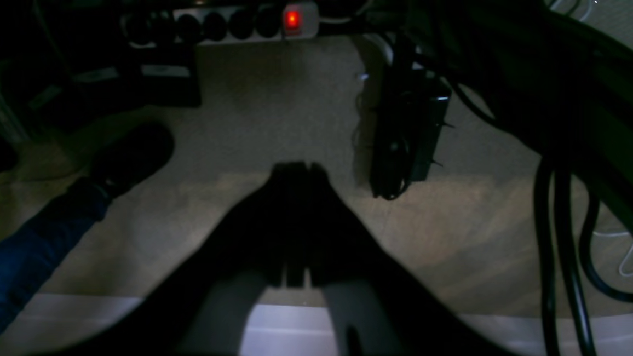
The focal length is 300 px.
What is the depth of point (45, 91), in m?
0.580
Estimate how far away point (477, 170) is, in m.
0.747
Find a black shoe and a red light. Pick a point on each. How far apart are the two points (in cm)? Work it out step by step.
Black shoe: pixel (128, 159), depth ≈ 65.5 cm
Red light: pixel (292, 19), depth ≈ 43.5 cm
Difference across the image ≈ 40.1 cm
Depth difference = 65.5 − 43.5 = 22.0 cm
Straight-line distance = √(difference across the image² + depth difference²) = √(40.1² + 22.0²) = 45.7 cm
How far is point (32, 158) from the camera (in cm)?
76.0
